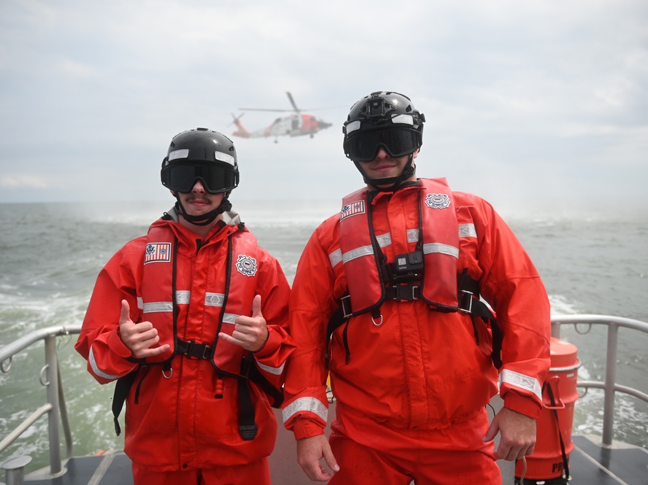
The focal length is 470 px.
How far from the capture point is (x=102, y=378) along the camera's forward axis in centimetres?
190

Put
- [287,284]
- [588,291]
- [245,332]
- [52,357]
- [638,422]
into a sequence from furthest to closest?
[588,291], [638,422], [52,357], [287,284], [245,332]

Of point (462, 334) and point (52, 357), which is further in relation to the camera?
point (52, 357)

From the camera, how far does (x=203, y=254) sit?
2135 millimetres

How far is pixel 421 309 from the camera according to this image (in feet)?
6.14

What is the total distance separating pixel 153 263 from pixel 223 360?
53cm

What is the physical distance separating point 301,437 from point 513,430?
0.78m

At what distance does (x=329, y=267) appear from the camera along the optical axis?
2.07m

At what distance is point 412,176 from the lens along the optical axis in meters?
2.13

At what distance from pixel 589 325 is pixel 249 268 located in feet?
8.85

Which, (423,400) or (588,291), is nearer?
(423,400)

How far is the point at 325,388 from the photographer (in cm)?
194

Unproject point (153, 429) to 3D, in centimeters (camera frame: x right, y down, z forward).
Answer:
(-71, 78, 195)

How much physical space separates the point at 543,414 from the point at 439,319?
1.46 meters

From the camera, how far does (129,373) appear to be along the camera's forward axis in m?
2.04

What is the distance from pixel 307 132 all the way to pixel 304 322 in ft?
144

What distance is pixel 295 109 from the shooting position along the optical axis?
140ft

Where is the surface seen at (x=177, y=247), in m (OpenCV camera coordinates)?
(-0.67, 0.02, 2.15)

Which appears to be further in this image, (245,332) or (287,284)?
(287,284)

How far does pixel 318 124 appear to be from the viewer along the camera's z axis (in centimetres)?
4447

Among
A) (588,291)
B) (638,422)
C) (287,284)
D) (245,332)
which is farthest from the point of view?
(588,291)

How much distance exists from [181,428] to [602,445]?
2.97 metres

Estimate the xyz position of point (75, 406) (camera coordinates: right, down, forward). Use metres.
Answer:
(-3.65, 2.42, 6.88)
